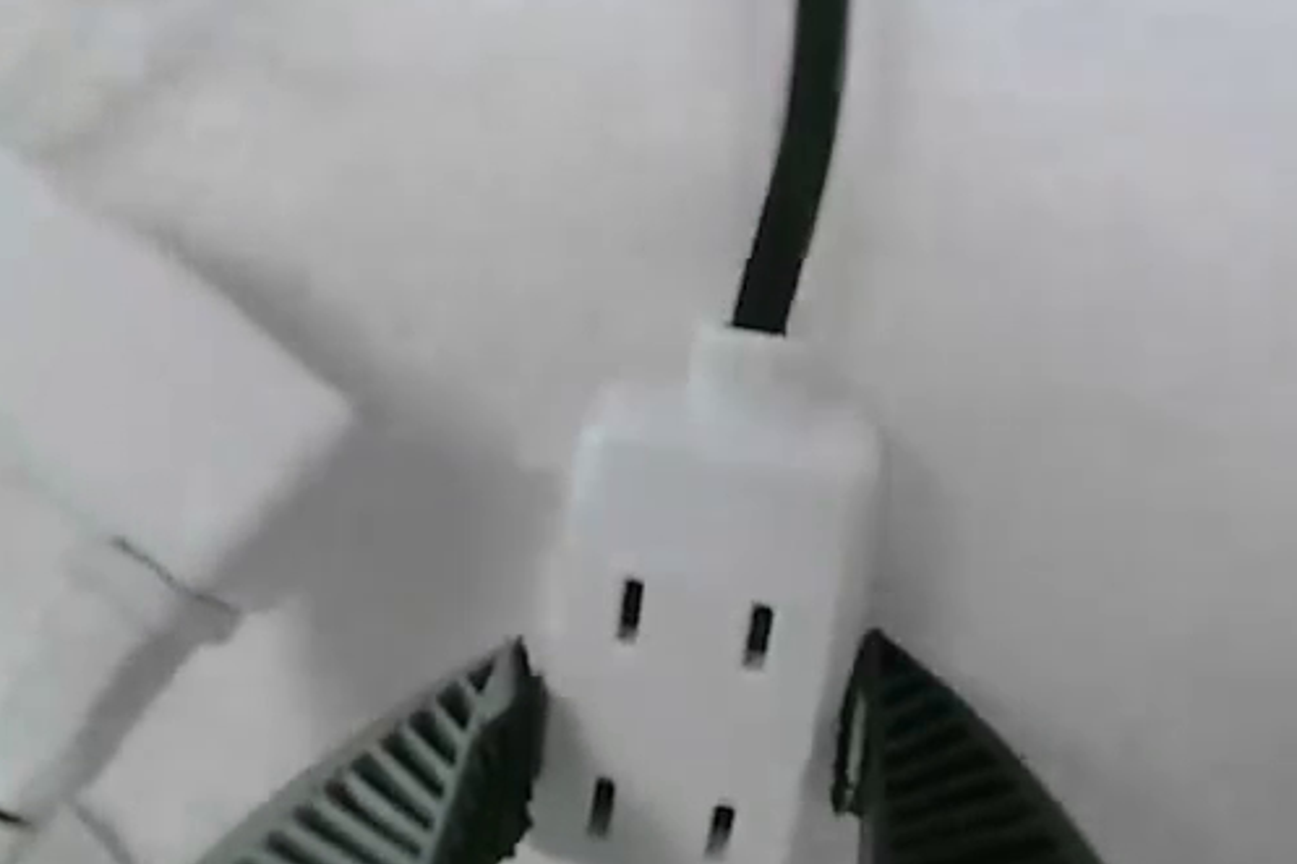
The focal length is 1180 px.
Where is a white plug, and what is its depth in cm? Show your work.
Pixel: (703, 622)
Endpoints: (550, 573), (856, 640)
Size in the image = sqrt((856 - 550)^2 + (640 - 573)^2) = 313 px
Actual size ≈ 3.2 cm
Depth = focal length * actual size / size in the image = 1180 * 3.2 / 313 = 12.1 cm
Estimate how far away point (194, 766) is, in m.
0.16
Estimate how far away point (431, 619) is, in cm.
14.4
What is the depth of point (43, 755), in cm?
11.7
